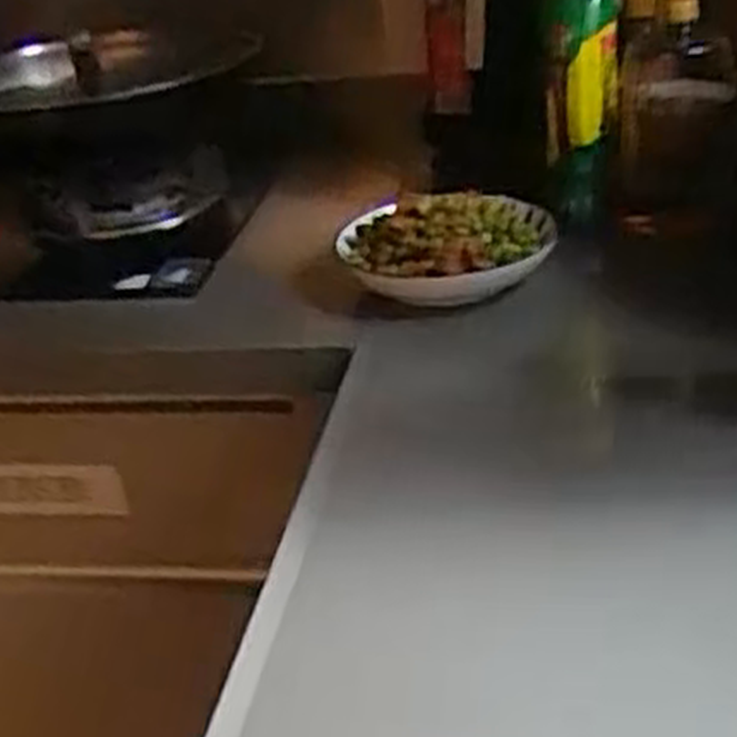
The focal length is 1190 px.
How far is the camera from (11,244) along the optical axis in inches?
48.24

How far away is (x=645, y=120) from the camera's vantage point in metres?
1.012

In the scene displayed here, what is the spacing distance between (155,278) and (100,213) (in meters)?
0.183

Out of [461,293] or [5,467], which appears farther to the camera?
[5,467]

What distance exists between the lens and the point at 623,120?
3.392 feet

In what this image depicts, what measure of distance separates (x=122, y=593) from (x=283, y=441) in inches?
9.54

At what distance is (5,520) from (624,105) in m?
0.643

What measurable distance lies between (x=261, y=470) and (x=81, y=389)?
0.162 metres

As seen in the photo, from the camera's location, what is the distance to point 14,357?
3.274 feet

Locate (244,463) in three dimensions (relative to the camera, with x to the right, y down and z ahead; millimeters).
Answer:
(-101, 78, 978)

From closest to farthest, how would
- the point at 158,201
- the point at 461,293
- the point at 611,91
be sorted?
the point at 461,293, the point at 611,91, the point at 158,201

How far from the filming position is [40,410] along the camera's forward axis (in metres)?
0.998

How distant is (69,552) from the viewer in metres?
1.067

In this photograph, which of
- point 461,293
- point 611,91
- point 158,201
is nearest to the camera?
point 461,293

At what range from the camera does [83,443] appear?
1002 millimetres

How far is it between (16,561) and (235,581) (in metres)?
0.204

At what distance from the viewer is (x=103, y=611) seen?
1083mm

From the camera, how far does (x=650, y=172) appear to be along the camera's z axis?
1.051 metres

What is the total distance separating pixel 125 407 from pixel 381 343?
223 mm

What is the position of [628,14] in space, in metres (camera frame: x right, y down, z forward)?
(0.233, -0.317, 1.073)

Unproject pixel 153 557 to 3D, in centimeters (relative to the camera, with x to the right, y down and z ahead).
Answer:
(-19.0, 16.8, 106.0)

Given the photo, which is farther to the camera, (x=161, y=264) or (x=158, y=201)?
(x=158, y=201)

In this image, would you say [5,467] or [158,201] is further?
[158,201]
